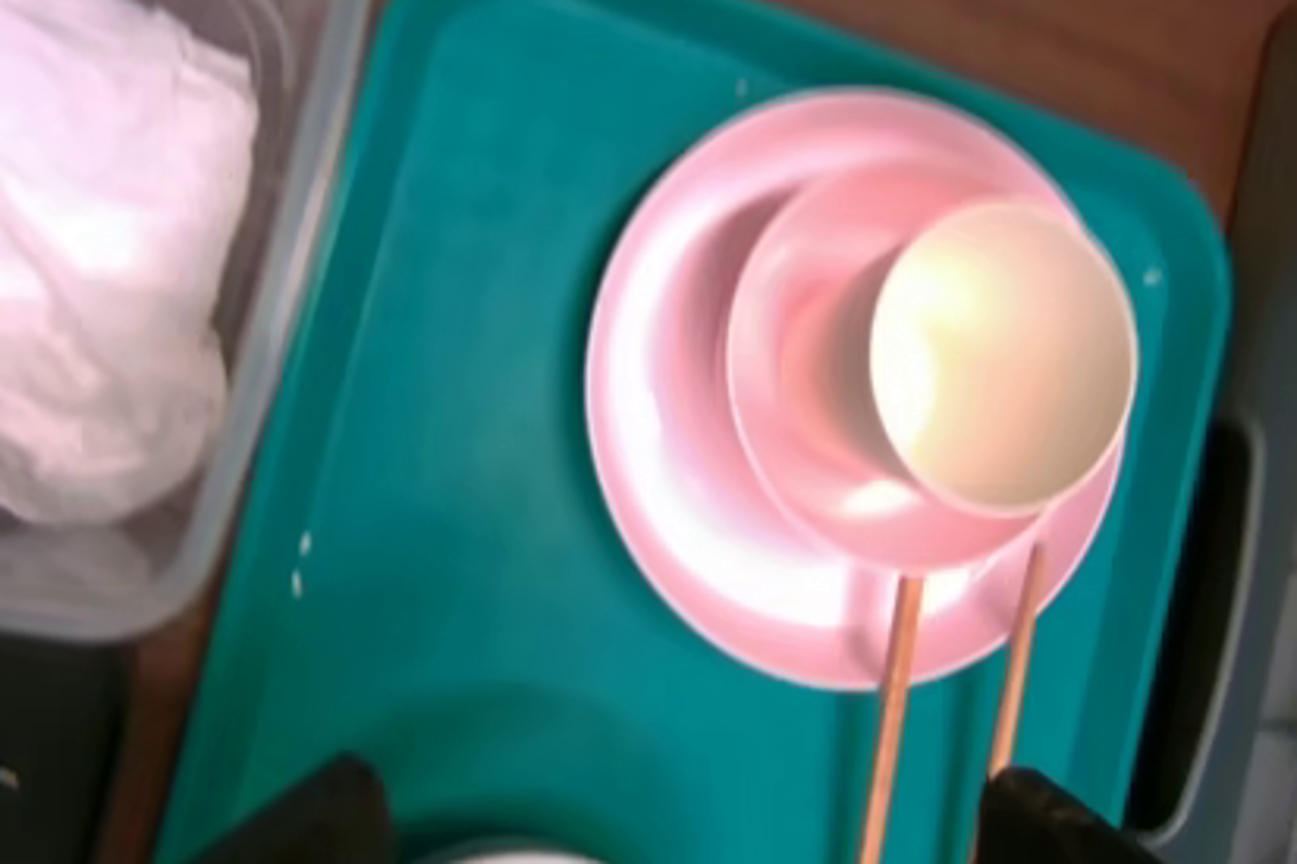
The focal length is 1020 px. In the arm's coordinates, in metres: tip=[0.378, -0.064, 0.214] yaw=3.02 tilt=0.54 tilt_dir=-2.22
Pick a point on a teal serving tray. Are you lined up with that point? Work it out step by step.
Teal serving tray: at (450, 642)
Where the gripper would land: (474, 560)
Error right in the picture ~ -0.006 m
Error up in the picture ~ -0.024 m
Picture right, in the arm's axes = (cos(yaw), sin(yaw)) = (cos(3.02), sin(3.02)) = (-0.993, 0.121)
Picture up, in the arm's axes = (-sin(yaw), cos(yaw)) = (-0.121, -0.993)
Move = error right * picture right + error up * picture up = -0.006 * (-0.993, 0.121) + (-0.024) * (-0.121, -0.993) = (0.009, 0.023) m
New position = tip + move = (0.378, -0.064) + (0.009, 0.023) = (0.387, -0.041) m
Distance to move = sqrt(0.009**2 + 0.023**2) = 0.025 m
Lined up (within 0.02 m)? 0.025 >= 0.02, so no
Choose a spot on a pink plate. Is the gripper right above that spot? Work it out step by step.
Pink plate: at (780, 598)
Where the gripper would land: (474, 560)
Error right in the picture ~ 0.095 m
Error up in the picture ~ -0.014 m
Picture right, in the arm's axes = (cos(yaw), sin(yaw)) = (cos(3.02), sin(3.02)) = (-0.993, 0.121)
Picture up, in the arm's axes = (-sin(yaw), cos(yaw)) = (-0.121, -0.993)
Move = error right * picture right + error up * picture up = 0.095 * (-0.993, 0.121) + (-0.014) * (-0.121, -0.993) = (-0.093, 0.025) m
New position = tip + move = (0.378, -0.064) + (-0.093, 0.025) = (0.285, -0.039) m
Distance to move = sqrt((-0.093)**2 + 0.025**2) = 0.096 m
Lined up (within 0.02 m)? 0.096 >= 0.02, so no
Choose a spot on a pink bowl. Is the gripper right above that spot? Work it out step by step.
Pink bowl: at (855, 218)
Where the gripper would land: (474, 560)
Error right in the picture ~ 0.104 m
Error up in the picture ~ 0.101 m
Picture right, in the arm's axes = (cos(yaw), sin(yaw)) = (cos(3.02), sin(3.02)) = (-0.993, 0.121)
Picture up, in the arm's axes = (-sin(yaw), cos(yaw)) = (-0.121, -0.993)
Move = error right * picture right + error up * picture up = 0.104 * (-0.993, 0.121) + 0.101 * (-0.121, -0.993) = (-0.115, -0.088) m
New position = tip + move = (0.378, -0.064) + (-0.115, -0.088) = (0.263, -0.152) m
Distance to move = sqrt((-0.115)**2 + (-0.088)**2) = 0.145 m
Lined up (within 0.02 m)? 0.145 >= 0.02, so no
